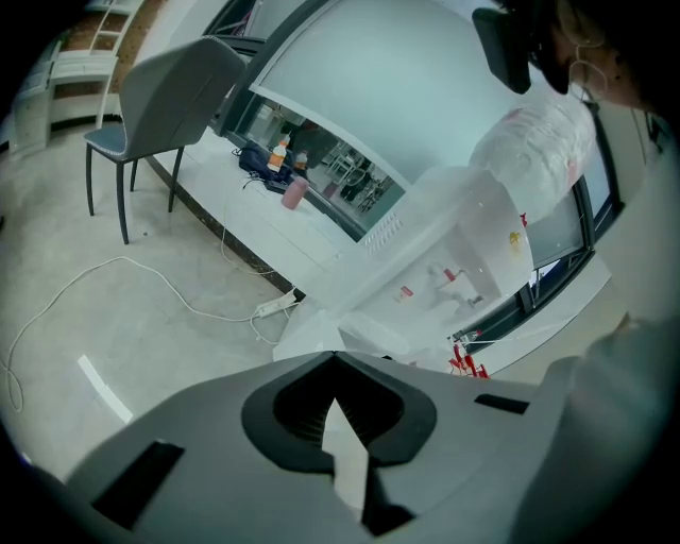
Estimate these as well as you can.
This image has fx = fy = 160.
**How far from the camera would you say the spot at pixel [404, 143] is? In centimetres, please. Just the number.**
67.7

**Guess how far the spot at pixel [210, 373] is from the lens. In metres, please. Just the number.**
0.417

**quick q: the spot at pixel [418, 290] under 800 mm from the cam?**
Yes

